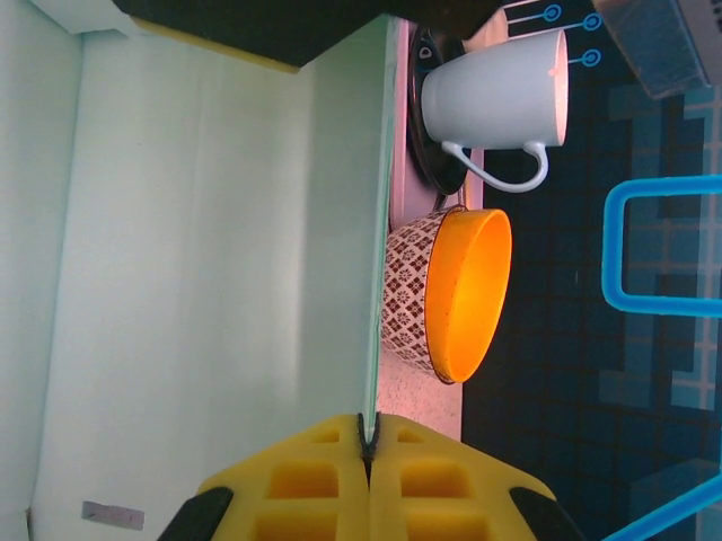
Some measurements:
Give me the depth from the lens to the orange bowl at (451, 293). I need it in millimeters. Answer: 233 mm.
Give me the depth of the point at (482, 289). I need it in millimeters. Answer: 320 mm.
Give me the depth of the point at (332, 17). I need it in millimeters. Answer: 73 mm.
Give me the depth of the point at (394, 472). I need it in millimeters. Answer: 67 mm.
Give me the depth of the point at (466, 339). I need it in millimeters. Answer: 310 mm.
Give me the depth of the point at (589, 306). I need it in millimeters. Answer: 460 mm.
